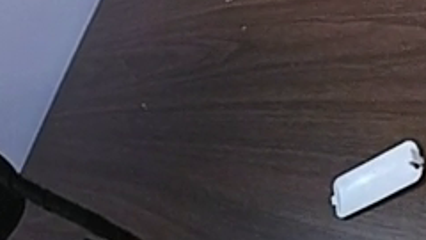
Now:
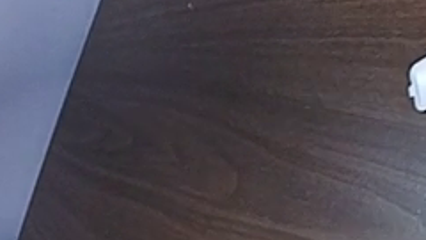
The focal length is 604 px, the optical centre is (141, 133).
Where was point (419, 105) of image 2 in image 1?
[340, 213]
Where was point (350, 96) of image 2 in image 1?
[281, 201]
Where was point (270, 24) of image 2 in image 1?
[216, 130]
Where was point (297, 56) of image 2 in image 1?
[237, 162]
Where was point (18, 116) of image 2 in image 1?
out of view
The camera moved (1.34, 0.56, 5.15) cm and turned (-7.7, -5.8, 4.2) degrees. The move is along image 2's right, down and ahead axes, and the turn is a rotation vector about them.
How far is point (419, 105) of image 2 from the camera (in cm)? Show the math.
Same point in image 1: (340, 213)
Lens distortion: too large to triangulate
Depth ≈ 28.0 cm
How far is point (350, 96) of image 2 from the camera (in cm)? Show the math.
Same point in image 1: (281, 201)
Lens distortion: too large to triangulate
Depth ≈ 33.1 cm
